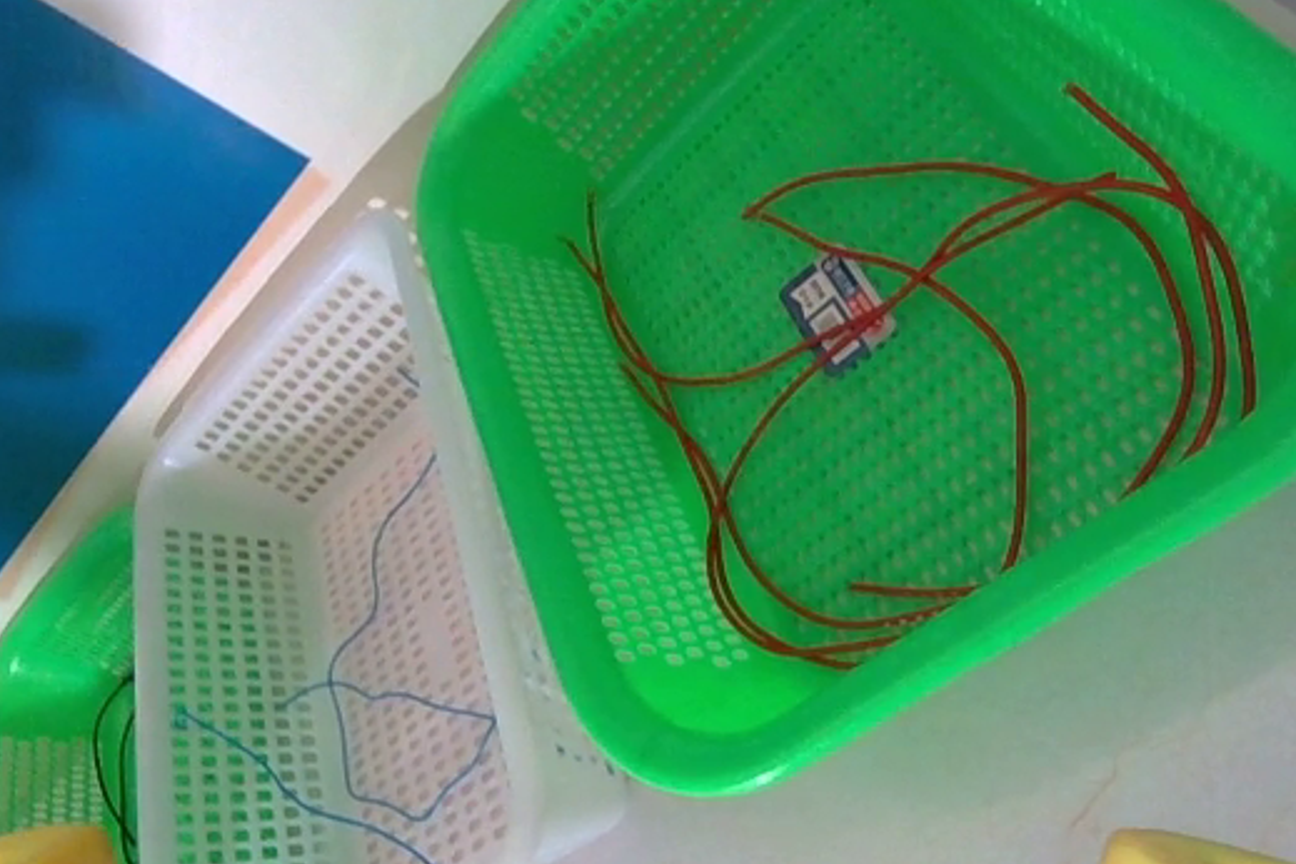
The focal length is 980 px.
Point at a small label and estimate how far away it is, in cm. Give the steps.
Position in the image: (832, 290)
Edge pixels: (805, 334), (874, 288)
Size in pixels = √((874 − 805)² + (334 − 288)²) = 83 px
Real size ≈ 3.3 cm
Depth = focal length × real size / size in pixels = 980 × 3.3 / 83 = 39.0 cm
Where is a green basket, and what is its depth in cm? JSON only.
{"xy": [687, 66], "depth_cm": 48.4}
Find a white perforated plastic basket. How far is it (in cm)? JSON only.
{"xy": [315, 852], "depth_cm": 52.5}
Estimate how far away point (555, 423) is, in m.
0.41
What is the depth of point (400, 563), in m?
0.57
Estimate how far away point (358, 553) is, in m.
0.60
